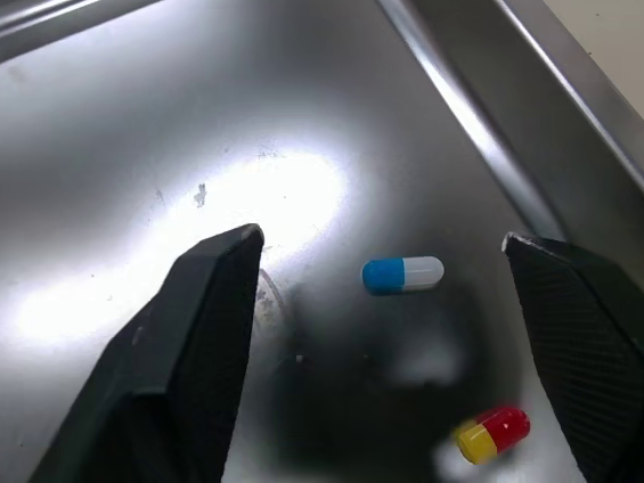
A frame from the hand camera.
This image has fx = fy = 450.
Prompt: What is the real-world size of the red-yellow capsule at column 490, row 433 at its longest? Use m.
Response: 0.018 metres

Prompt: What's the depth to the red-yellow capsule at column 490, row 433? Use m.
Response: 0.103 metres

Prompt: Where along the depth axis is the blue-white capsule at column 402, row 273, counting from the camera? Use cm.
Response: 12.2 centimetres

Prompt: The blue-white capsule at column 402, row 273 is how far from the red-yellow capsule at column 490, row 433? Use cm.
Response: 4.4 centimetres

